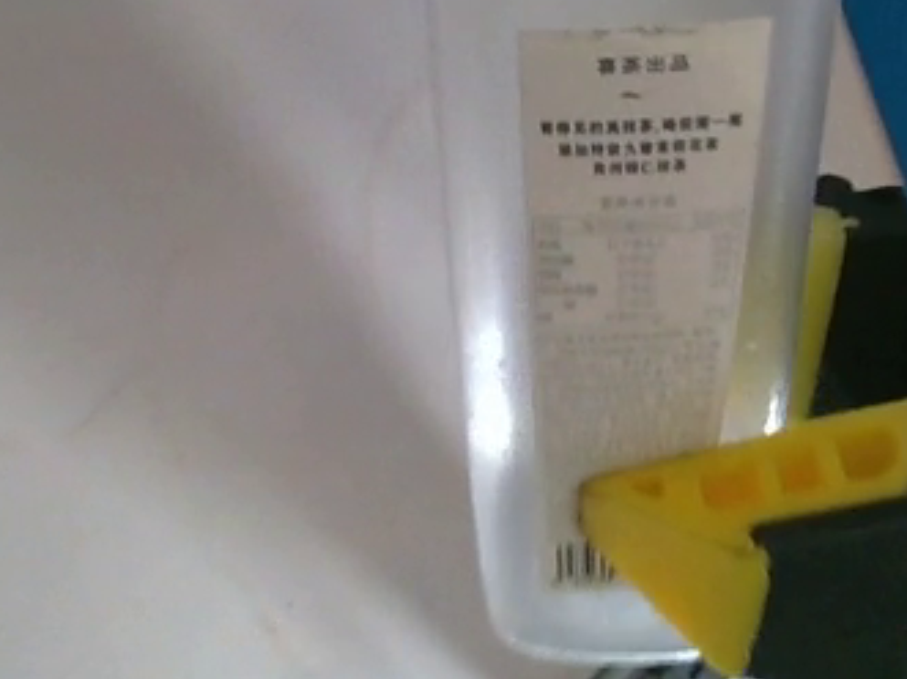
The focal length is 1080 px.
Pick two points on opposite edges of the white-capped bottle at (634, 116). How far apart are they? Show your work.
Physical span ~ 5.7 cm
Edge pixels: (439, 116), (820, 116)
Span in the image = 820 - 439 = 381 px
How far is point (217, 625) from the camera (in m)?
0.391
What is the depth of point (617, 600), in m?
0.216
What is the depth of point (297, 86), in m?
0.499
